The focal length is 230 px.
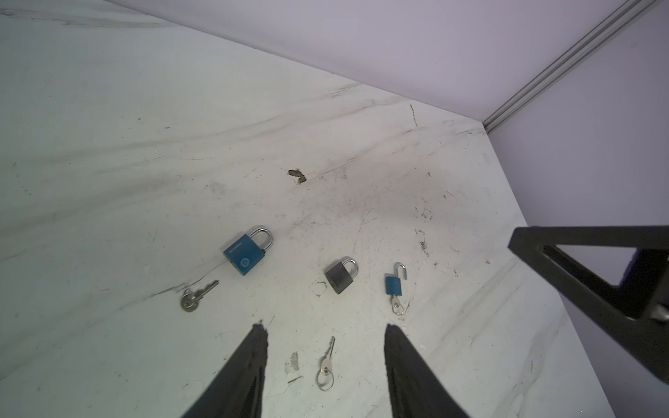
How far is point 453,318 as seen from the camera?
0.384 meters

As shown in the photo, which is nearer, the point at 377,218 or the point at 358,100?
the point at 377,218

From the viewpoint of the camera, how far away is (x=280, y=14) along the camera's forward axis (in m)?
0.460

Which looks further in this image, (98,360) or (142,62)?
(142,62)

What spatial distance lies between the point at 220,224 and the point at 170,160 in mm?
110

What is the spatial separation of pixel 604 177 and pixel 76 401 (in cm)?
90.3

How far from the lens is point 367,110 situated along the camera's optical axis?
1.748 ft

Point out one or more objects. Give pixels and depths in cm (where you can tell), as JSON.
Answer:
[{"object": "small blue padlock", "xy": [393, 285], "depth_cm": 35.8}, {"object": "large blue padlock", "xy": [248, 252], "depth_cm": 29.6}, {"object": "ring", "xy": [325, 380]}, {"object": "shut grey padlock", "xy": [340, 275], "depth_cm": 33.0}]

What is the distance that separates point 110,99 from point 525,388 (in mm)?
751

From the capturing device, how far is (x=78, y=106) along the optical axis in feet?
1.012

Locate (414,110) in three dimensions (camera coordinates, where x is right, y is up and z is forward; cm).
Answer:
(22.2, 23.1, 60.6)

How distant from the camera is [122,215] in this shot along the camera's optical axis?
0.905 feet

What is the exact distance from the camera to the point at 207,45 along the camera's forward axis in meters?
0.435

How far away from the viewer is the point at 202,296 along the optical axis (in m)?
0.271

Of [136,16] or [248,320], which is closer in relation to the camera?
[248,320]

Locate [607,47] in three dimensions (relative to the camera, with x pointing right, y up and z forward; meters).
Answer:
(0.618, 0.327, 0.521)

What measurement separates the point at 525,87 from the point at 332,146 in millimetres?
602

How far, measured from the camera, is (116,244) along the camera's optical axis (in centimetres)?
26.2
